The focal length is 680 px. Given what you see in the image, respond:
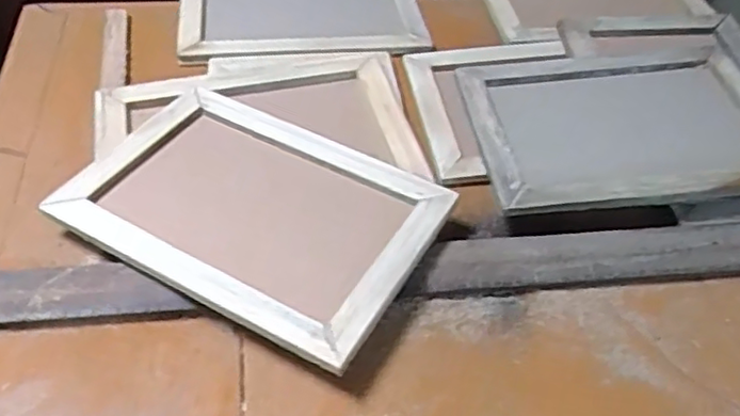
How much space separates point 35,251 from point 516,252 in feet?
1.35

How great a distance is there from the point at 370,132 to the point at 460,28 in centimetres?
28.8

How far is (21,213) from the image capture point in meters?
0.61

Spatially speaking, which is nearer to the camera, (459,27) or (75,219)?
(75,219)

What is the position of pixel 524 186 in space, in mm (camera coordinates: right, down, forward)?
(137, -20, 610)

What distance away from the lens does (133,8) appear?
2.764 feet

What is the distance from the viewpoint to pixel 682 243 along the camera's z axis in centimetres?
60.7

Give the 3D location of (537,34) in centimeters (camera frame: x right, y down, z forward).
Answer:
(20.2, -20.8, 82.1)

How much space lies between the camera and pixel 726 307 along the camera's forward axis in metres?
0.58

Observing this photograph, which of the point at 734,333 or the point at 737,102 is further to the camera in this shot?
the point at 737,102

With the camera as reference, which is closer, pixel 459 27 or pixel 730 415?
pixel 730 415

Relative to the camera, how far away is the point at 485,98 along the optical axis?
0.70 meters

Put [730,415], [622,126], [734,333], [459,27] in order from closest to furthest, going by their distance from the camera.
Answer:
[730,415] → [734,333] → [622,126] → [459,27]

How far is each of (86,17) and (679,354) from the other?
730 millimetres

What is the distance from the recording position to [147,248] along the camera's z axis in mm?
545

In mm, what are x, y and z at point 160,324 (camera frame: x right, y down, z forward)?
(-165, 92, 538)

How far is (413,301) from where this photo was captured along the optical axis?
56.2cm

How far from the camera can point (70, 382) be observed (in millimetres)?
499

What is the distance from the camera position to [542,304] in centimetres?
57.0

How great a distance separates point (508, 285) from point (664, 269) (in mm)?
141

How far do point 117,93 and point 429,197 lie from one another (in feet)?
1.12

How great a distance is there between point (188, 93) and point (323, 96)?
138mm

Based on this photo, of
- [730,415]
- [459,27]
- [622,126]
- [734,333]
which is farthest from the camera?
[459,27]
